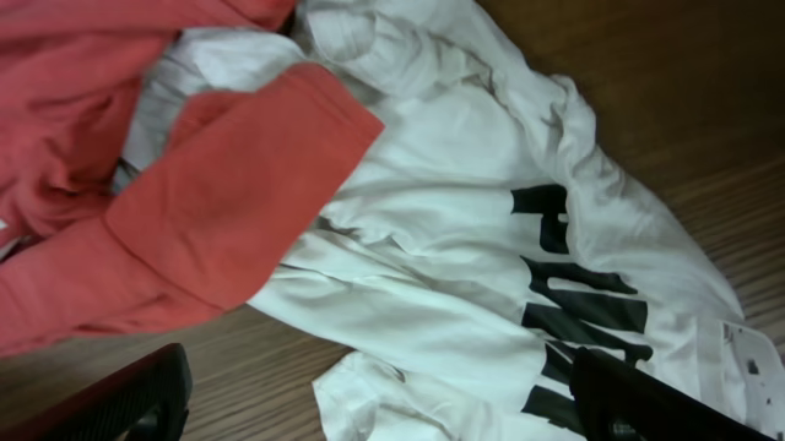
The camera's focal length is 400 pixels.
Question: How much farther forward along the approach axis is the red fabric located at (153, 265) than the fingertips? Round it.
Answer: The approach-axis offset between the TCP and the red fabric located at (153, 265) is 11 centimeters.

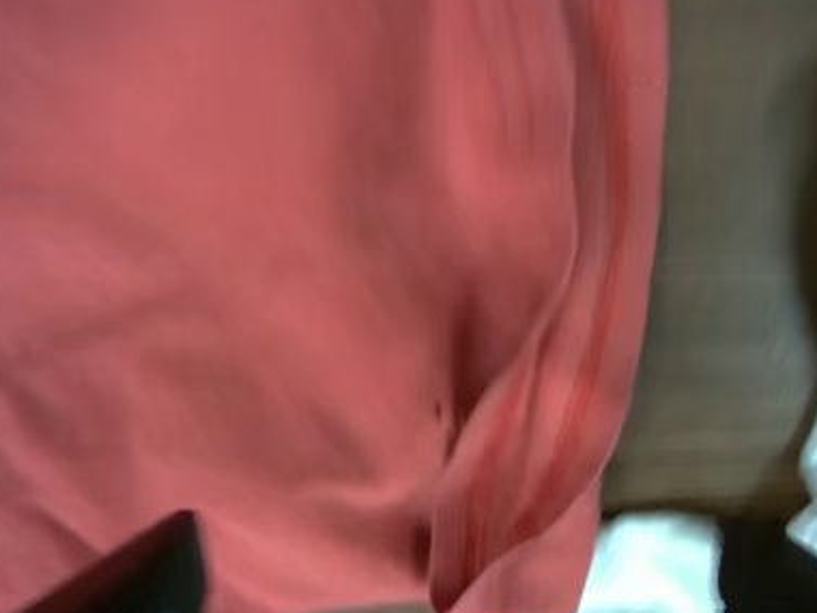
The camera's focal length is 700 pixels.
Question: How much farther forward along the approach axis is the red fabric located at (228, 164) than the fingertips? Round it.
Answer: The approach-axis offset between the TCP and the red fabric located at (228, 164) is 7 centimeters.

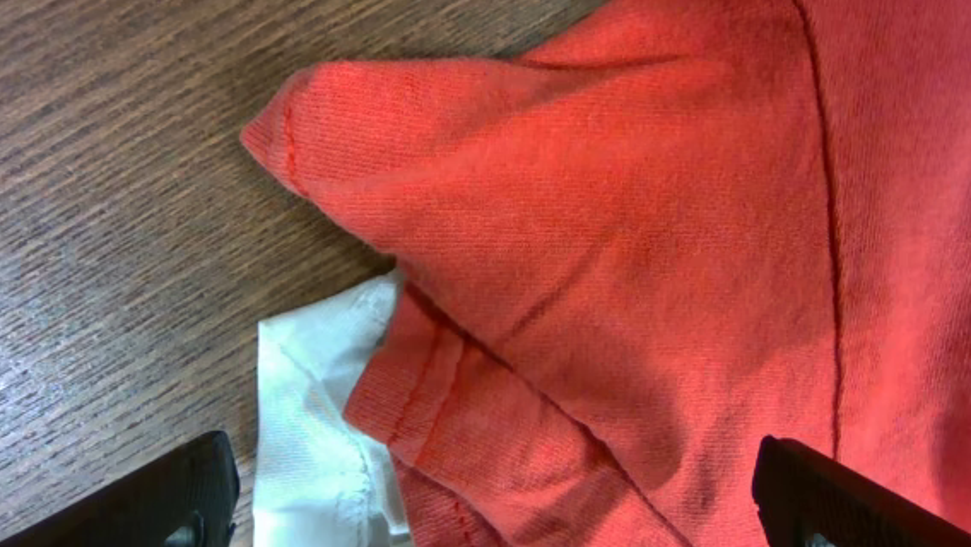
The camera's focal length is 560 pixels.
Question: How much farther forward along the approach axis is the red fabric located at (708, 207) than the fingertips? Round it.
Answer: The approach-axis offset between the TCP and the red fabric located at (708, 207) is 3 centimeters.

